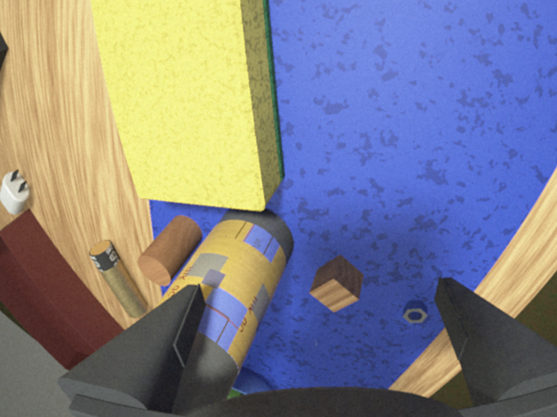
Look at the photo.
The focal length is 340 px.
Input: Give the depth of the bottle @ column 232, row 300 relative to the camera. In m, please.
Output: 0.134 m.
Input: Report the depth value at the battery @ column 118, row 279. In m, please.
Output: 0.249 m.
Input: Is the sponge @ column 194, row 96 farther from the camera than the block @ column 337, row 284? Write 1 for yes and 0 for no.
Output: 0
